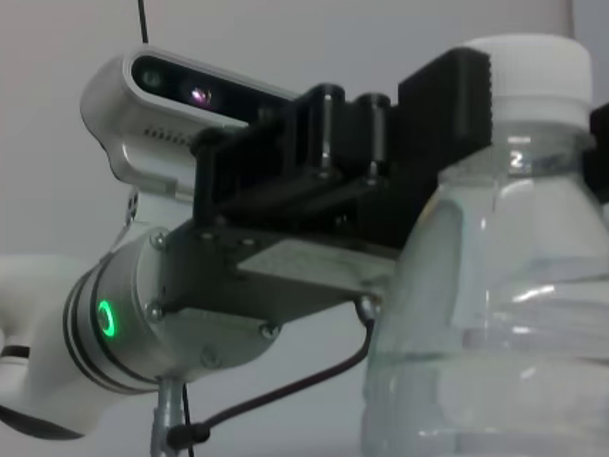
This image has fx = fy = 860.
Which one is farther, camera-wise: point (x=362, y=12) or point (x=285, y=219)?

Point (x=362, y=12)

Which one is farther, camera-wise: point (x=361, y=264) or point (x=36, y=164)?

Point (x=36, y=164)

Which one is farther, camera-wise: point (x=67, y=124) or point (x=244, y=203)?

Point (x=67, y=124)

